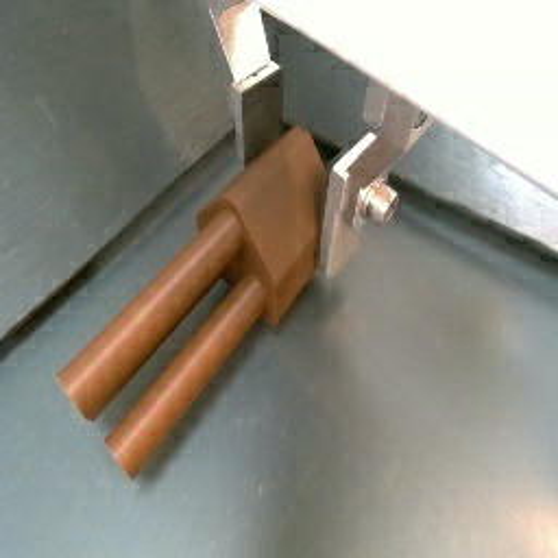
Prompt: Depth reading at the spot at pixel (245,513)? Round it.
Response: approximately 4 in

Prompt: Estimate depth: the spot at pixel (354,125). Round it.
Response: approximately 7 in

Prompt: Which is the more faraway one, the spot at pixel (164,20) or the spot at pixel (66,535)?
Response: the spot at pixel (164,20)

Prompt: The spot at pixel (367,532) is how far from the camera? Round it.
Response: approximately 4 in

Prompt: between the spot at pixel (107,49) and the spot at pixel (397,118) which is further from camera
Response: the spot at pixel (107,49)

